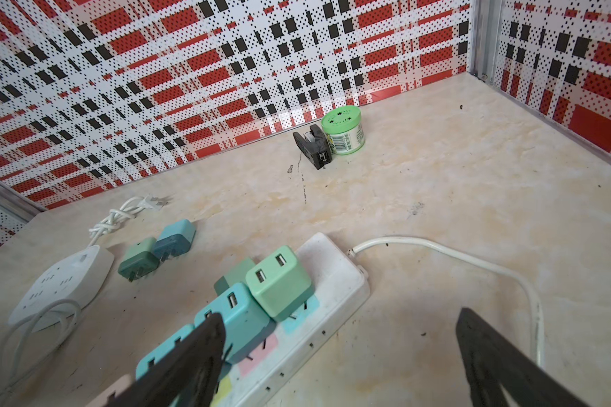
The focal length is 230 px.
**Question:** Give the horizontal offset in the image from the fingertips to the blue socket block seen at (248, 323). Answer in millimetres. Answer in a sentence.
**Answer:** Compared with the fingertips, the blue socket block seen at (248, 323) sits off to the side by 65 millimeters left.

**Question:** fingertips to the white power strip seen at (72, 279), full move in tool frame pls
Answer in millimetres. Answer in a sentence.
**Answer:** The fingertips will meet the white power strip seen at (72, 279) after a gripper-frame move of 368 millimeters left, 160 millimeters down and 182 millimeters forward.

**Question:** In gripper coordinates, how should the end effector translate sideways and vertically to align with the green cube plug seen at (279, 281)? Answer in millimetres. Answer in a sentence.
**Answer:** In the gripper's own frame, pointing the fingers straight at the green cube plug seen at (279, 281) calls for a shift of 42 millimeters left and 46 millimeters down.

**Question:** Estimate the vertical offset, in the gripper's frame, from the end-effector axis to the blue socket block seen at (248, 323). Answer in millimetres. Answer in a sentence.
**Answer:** The up/down offset of the blue socket block seen at (248, 323) from the tool axis, in the tool frame, is 72 millimeters down.

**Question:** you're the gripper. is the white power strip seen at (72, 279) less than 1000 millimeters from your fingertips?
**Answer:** yes

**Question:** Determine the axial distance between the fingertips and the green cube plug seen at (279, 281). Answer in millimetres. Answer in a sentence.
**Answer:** The forward offset of the green cube plug seen at (279, 281) from the gripper's fingertips along the approach axis is 67 millimeters.

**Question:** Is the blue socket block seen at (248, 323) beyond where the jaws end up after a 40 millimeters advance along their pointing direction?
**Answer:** yes

